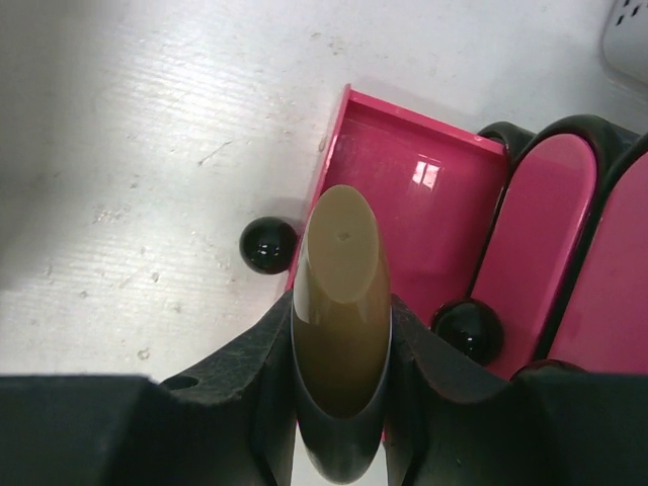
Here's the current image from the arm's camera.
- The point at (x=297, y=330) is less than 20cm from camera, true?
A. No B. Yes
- B.
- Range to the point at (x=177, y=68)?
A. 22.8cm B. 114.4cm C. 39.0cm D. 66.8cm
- A.
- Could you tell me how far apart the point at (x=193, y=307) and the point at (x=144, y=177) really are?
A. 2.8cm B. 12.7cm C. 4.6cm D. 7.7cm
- D.
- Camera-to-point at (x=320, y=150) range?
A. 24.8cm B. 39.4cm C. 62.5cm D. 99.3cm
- A.
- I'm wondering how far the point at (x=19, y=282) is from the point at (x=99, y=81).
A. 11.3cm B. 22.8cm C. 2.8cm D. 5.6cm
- A.
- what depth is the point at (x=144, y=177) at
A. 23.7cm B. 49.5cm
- A.
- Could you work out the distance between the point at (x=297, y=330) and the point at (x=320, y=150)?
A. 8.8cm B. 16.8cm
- B.
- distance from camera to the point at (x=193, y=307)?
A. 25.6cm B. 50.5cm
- A.
